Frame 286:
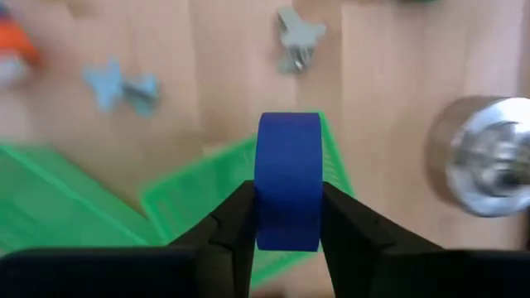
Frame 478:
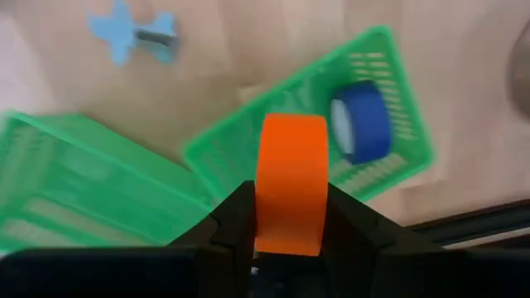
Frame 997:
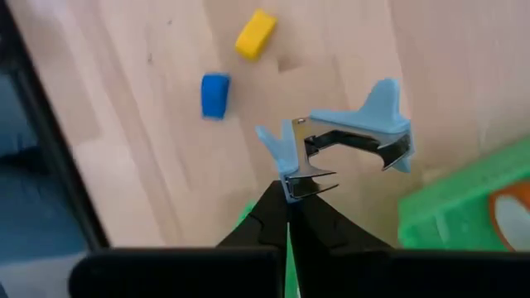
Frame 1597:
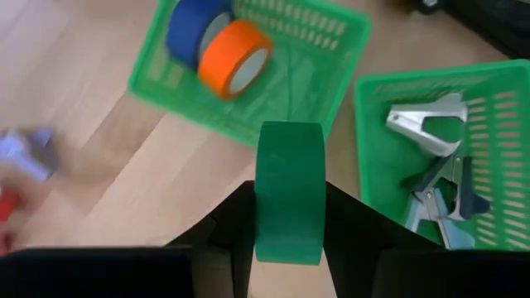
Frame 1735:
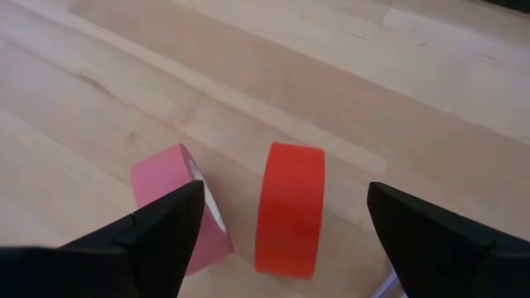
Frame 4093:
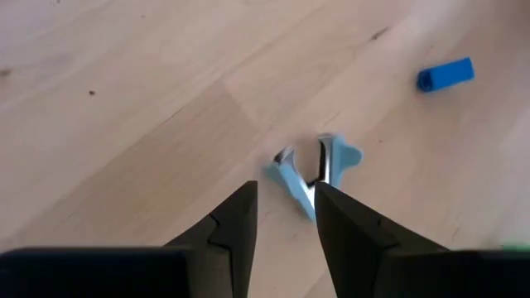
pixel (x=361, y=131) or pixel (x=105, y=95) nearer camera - Pixel (x=105, y=95).
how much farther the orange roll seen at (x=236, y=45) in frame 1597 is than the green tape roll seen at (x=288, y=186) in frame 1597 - 9 cm.
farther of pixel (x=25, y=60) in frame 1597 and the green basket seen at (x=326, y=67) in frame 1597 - Pixel (x=25, y=60) in frame 1597.
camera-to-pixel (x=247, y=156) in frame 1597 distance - 25 cm.
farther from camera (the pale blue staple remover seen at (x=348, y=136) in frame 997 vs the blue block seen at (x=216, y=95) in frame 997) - The blue block.
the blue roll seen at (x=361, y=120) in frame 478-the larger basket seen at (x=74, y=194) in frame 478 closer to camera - The blue roll.
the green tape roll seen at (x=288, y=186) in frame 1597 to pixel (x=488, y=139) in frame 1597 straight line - 19 cm.
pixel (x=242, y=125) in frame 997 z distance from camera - 24 cm.
